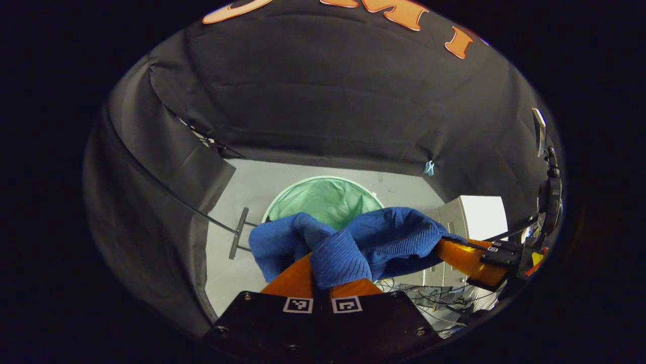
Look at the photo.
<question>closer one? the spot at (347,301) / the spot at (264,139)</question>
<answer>the spot at (347,301)</answer>
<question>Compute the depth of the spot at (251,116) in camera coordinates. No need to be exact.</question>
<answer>approximately 610 millimeters</answer>
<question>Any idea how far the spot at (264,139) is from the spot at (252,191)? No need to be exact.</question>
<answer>approximately 338 millimeters</answer>
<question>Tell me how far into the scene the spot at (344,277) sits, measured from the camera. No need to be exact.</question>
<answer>approximately 91 millimeters</answer>
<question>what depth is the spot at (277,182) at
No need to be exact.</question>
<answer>approximately 908 millimeters</answer>
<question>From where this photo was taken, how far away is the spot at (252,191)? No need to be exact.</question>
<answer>approximately 860 millimeters</answer>
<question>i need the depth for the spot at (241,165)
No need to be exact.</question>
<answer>approximately 930 millimeters</answer>
